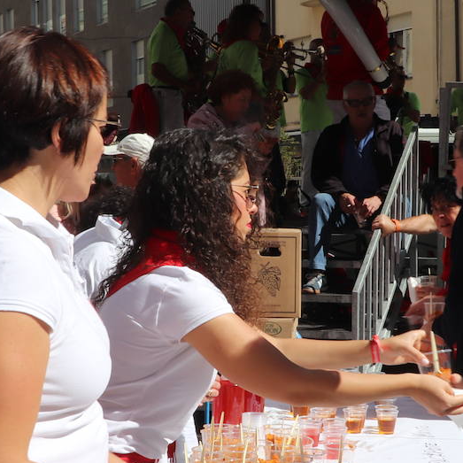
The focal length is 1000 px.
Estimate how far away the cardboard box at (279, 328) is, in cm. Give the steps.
Opposite edges: (258, 327), (297, 328)
True size ≈ 23.2 cm
Apparent size = √((297 - 258)² + (328 - 327)²) = 39 px
Depth = focal length × true size / apparent size = 1000 × 23.2 / 39 = 594.9 cm
